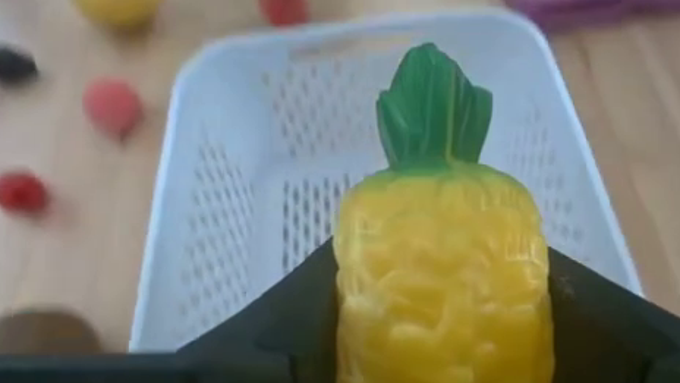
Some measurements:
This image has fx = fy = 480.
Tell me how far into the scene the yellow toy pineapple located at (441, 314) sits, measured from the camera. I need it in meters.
Approximately 0.078 m.
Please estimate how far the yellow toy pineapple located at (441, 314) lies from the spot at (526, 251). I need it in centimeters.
Approximately 2.0 cm.
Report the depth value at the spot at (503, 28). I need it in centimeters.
Approximately 20.1 cm.
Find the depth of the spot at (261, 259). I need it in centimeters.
Approximately 24.4 cm.
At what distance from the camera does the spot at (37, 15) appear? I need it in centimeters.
Approximately 38.5 cm.
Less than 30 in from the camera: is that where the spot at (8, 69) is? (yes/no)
Yes.
